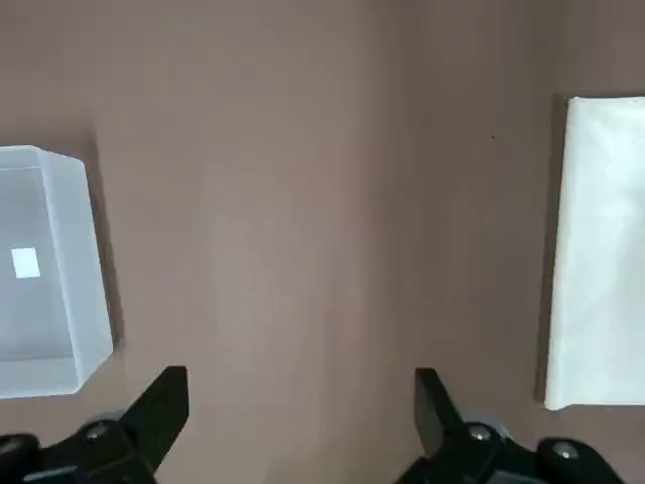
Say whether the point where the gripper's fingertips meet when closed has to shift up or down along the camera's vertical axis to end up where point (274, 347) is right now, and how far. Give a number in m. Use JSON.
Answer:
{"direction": "down", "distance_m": 0.106}

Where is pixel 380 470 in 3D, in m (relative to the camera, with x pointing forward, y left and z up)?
(0.643, -0.093, -0.369)

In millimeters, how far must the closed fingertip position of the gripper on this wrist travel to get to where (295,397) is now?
507

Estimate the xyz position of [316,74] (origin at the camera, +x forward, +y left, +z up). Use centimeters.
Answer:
(55.4, 1.0, 24.7)

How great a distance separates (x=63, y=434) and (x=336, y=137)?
0.645 metres

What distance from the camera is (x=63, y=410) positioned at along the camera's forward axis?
62.8cm

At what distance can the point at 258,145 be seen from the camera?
0.568 m

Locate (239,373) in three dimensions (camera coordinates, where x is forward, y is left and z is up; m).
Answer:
(0.619, 0.135, -0.200)

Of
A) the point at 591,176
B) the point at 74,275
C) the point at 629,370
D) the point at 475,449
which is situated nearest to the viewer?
the point at 475,449

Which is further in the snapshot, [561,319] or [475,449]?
[561,319]

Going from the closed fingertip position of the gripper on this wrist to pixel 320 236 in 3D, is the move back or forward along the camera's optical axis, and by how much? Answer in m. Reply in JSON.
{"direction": "forward", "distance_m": 0.431}

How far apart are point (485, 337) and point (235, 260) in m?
0.406

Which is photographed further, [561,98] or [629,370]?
[629,370]

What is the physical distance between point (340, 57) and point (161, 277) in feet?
1.370

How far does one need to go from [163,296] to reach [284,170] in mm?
268

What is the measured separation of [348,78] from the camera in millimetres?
555

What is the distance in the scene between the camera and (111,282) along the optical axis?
1.960ft

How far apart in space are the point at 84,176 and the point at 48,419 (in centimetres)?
40.0

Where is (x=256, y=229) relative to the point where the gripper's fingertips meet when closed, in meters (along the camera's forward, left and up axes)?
(0.430, 0.093, 0.078)

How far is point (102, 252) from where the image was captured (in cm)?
59.1

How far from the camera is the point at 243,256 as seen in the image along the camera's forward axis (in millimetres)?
591

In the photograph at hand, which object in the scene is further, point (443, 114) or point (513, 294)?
point (513, 294)

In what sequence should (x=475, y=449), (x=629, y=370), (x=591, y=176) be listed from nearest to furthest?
(x=475, y=449), (x=591, y=176), (x=629, y=370)

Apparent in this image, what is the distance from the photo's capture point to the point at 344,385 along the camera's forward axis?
62.2cm

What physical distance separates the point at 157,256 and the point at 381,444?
0.465 metres

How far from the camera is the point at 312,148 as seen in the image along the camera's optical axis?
0.569m

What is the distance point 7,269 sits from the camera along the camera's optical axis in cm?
59.6
